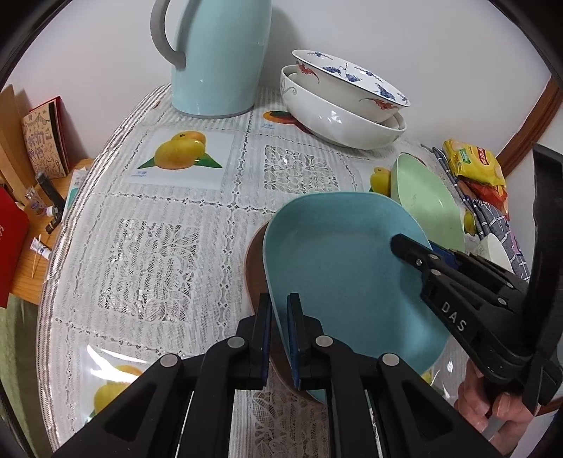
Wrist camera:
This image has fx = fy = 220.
What is the depth value of the brown plate at (x=255, y=261)? Use cm.
Answer: Approx. 13.1 centimetres
the teal plate at (x=338, y=268) further than 30 centimetres from cam
Answer yes or no.
Answer: No
which one is more distant point (x=392, y=294) or point (x=172, y=361)
Answer: Point (x=392, y=294)
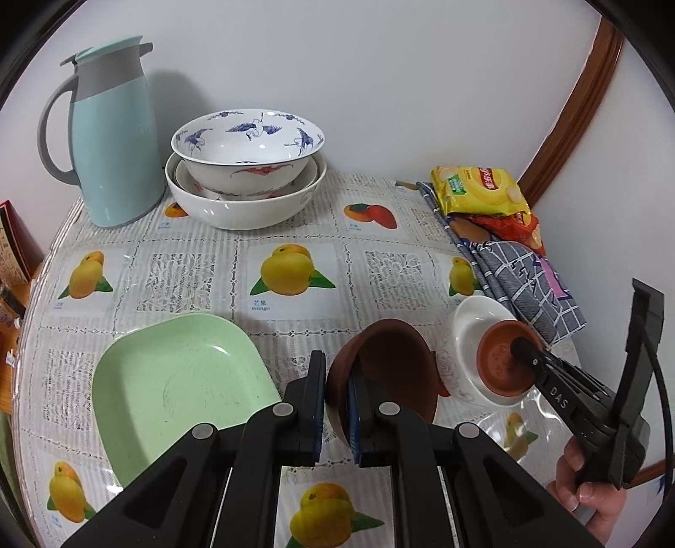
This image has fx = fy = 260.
What is the depth value of the terracotta bowl at (x=502, y=362)? Use cm.
Answer: Approx. 19.8 centimetres
point (x=314, y=215) further than 60 centimetres from cam
Answer yes or no.
Answer: No
which one is more distant the dark brown bowl at (x=392, y=371) or the blue-patterned bowl at (x=249, y=148)
Answer: The blue-patterned bowl
